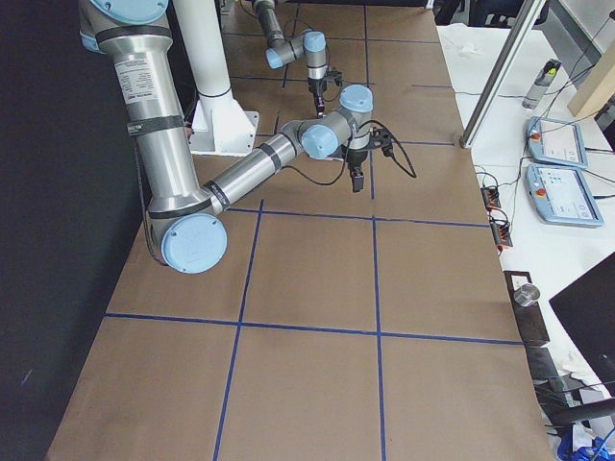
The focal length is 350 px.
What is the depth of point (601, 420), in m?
0.940
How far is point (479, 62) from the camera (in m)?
1.994
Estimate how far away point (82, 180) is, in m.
1.007
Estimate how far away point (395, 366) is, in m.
0.956
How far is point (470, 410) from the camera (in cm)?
89.6
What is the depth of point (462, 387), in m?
0.925
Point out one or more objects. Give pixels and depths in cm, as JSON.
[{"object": "black monitor", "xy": [585, 306], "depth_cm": 88.6}, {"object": "orange black connector strip", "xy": [501, 232], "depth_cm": 128.4}, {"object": "aluminium frame post", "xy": [528, 18], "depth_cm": 102.0}, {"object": "small metal cup", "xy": [525, 295], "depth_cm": 108.6}, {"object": "crumpled white tissue", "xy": [469, 50], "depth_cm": 203.6}, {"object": "clear water bottle", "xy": [541, 83], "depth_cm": 168.0}]
